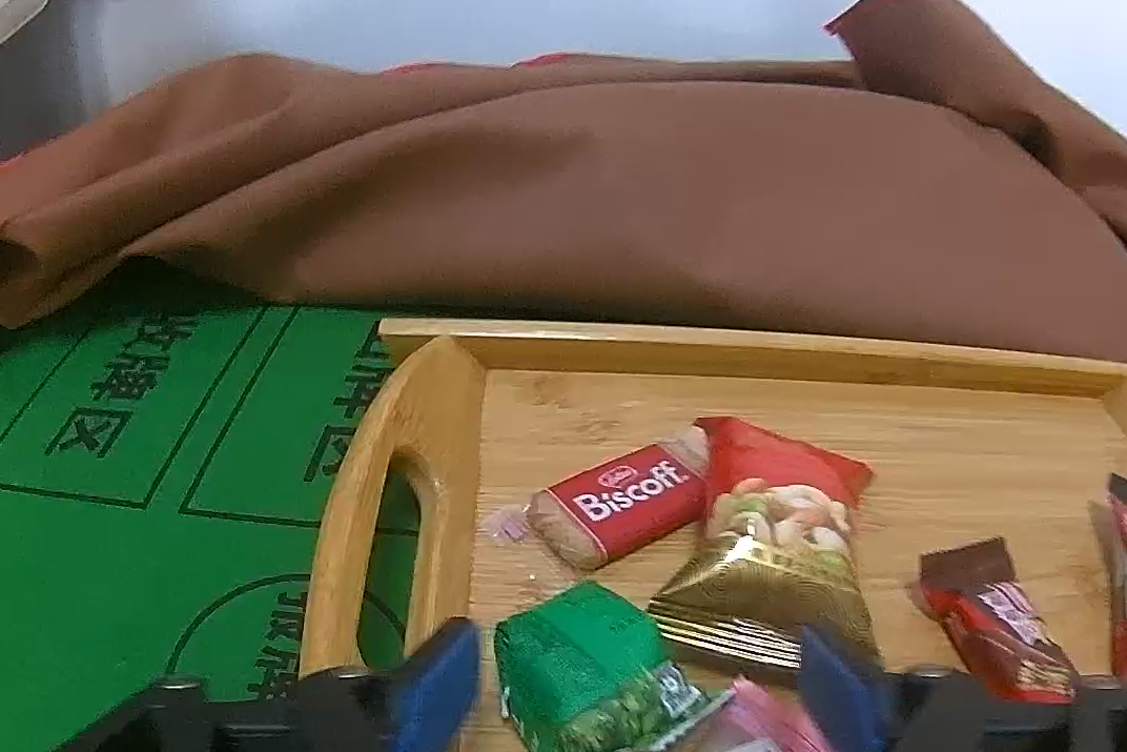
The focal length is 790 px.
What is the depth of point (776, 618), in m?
0.198
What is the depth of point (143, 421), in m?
0.272
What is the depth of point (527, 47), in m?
0.762
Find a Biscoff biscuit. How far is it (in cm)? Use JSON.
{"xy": [623, 505], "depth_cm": 24.1}
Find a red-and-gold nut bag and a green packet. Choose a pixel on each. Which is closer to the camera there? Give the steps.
Red-and-gold nut bag: at (772, 553), depth ≈ 20.1 cm
Green packet: at (592, 684), depth ≈ 17.1 cm
Compare the depths: 17.1 < 20.1
Answer: green packet
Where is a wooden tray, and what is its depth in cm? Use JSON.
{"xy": [860, 353], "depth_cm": 31.8}
